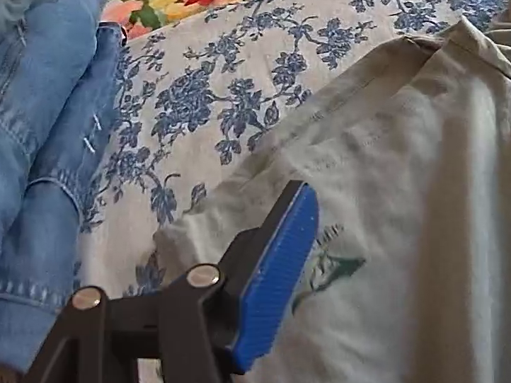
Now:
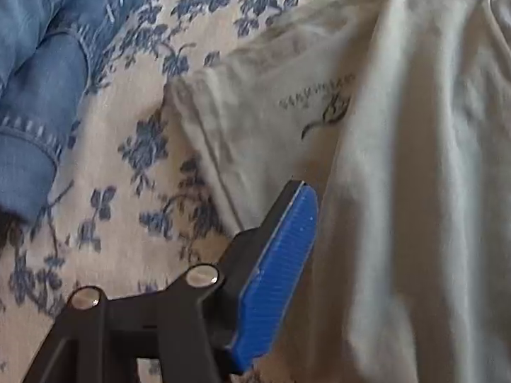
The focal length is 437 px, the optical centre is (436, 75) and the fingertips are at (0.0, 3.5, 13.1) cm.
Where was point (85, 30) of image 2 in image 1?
[67, 175]
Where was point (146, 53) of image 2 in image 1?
[133, 184]
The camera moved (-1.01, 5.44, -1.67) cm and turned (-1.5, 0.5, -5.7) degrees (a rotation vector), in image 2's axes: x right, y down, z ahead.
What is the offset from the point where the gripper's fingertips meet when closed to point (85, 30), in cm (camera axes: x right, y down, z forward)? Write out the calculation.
Same point in image 1: (67, 175)
Lens distortion: too large to triangulate
Estimated depth ≈ 18.6 cm
Right of the camera ≈ -19.8 cm
Down from the camera ≈ -2.5 cm
From the fingertips = (right, down, depth) − fingertips = (-19.8, -2.5, 18.6) − (0.0, 3.5, 13.1) = (-19.8, -6.0, 5.5) cm
Between the fingers? no
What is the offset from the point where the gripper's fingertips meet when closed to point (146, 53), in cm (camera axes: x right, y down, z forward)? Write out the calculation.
Same point in image 1: (133, 184)
Lens distortion: too large to triangulate
Estimated depth ≈ 22.3 cm
Right of the camera ≈ -17.6 cm
Down from the camera ≈ -1.3 cm
From the fingertips = (right, down, depth) − fingertips = (-17.6, -1.3, 22.3) − (0.0, 3.5, 13.1) = (-17.6, -4.8, 9.2) cm
Between the fingers? no
